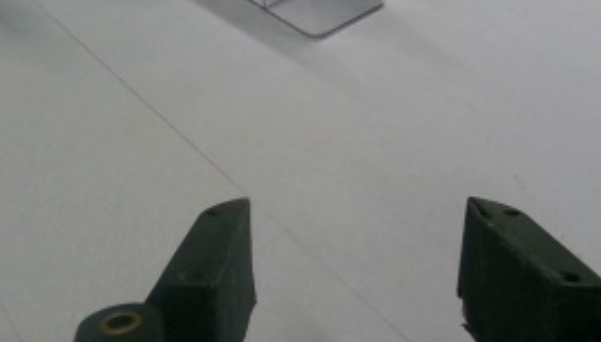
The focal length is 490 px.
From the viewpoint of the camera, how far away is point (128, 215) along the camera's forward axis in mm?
190

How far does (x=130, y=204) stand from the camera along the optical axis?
19.4 centimetres

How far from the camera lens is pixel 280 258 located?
17.5 cm

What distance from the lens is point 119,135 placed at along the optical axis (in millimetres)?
221

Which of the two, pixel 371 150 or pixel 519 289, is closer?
pixel 519 289

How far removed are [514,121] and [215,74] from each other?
0.145m

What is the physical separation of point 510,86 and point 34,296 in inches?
8.81

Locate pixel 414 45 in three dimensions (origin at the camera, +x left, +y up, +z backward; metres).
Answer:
(-0.061, 0.066, -0.262)

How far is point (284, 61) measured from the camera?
0.834 feet

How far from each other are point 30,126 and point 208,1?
12.6 centimetres

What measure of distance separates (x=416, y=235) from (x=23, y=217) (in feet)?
0.499

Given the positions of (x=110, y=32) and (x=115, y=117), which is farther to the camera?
(x=110, y=32)

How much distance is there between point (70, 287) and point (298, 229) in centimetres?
8.3

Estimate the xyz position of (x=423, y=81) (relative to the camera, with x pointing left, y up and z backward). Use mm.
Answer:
(-61, 44, -241)

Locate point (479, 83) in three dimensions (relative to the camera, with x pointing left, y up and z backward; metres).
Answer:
(-0.088, 0.042, -0.239)

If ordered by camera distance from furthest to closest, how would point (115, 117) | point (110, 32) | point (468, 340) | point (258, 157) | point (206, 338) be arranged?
point (110, 32) → point (115, 117) → point (258, 157) → point (468, 340) → point (206, 338)

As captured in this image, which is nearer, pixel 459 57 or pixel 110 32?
pixel 459 57

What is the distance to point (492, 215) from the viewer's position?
8.9cm

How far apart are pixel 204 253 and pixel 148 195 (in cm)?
12.5

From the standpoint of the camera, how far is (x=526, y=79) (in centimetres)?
24.1

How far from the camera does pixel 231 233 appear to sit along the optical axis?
0.087m

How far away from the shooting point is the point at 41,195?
199mm

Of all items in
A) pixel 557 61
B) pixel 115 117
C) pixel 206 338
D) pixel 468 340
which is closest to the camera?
pixel 206 338
